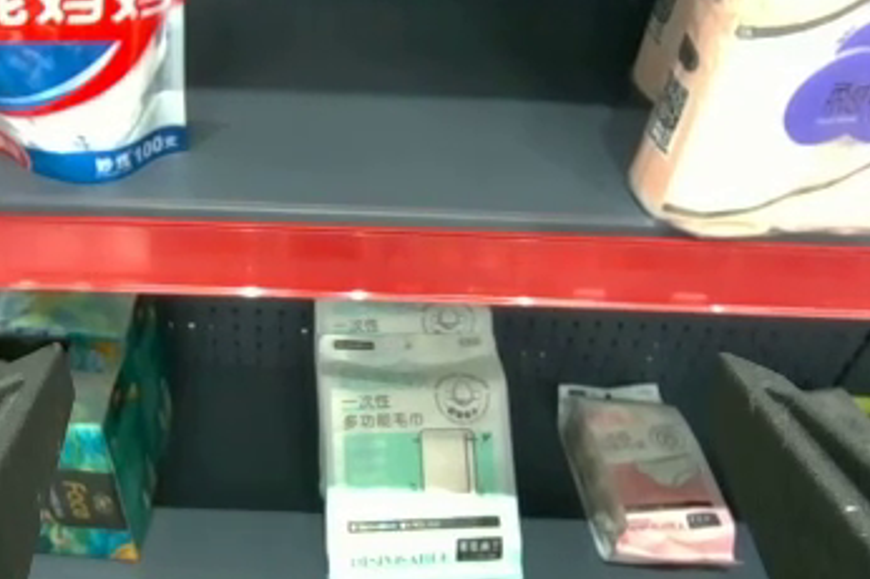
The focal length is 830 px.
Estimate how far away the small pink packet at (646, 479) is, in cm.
83.5
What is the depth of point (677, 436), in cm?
80.2
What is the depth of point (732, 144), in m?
0.398
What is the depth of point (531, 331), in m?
0.826
